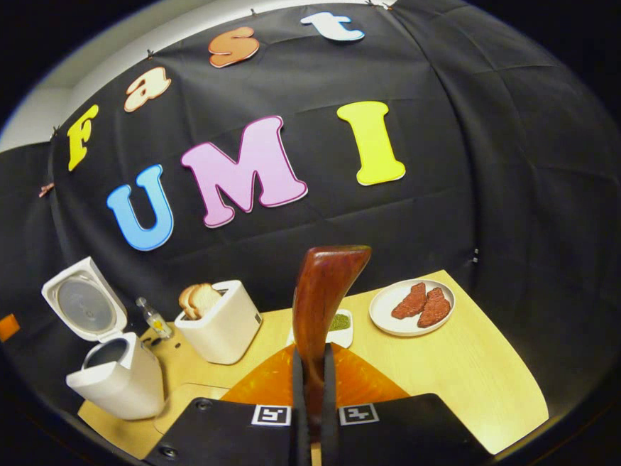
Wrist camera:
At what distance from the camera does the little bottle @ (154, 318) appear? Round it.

The little bottle @ (154, 318) is at a depth of 58 centimetres.

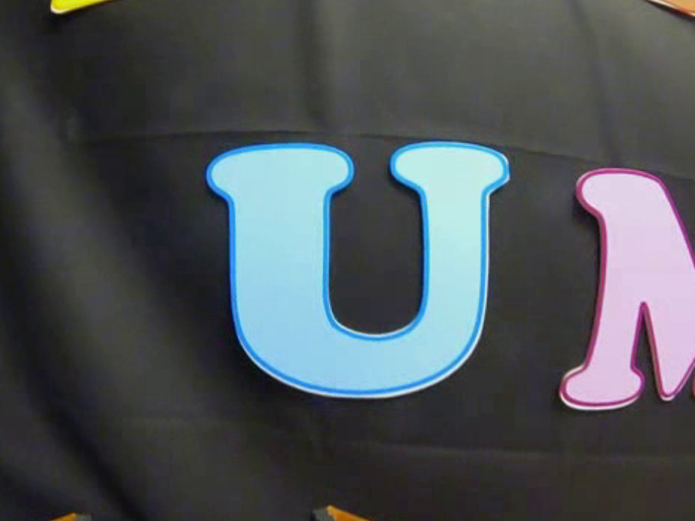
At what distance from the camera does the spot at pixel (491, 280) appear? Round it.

The spot at pixel (491, 280) is at a depth of 50 centimetres.

